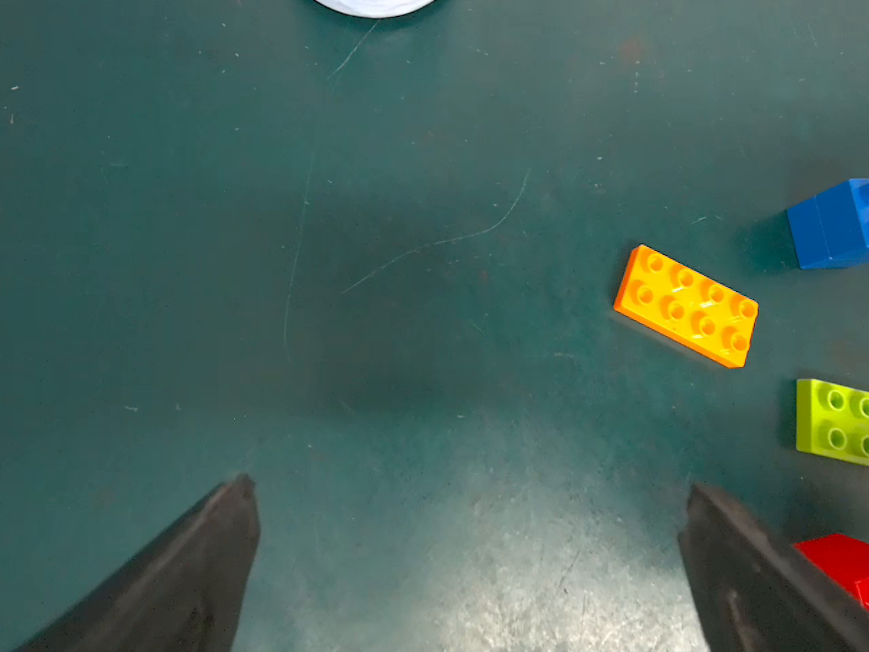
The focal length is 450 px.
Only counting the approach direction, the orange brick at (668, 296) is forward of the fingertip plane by 4.8 inches.
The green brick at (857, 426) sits 8.4 inches from the gripper's fingertips.
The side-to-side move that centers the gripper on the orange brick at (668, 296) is 3.7 inches to the right.
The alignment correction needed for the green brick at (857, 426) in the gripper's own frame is 7.0 inches to the right and 2.8 inches down.
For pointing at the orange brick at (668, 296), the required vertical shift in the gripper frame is down.
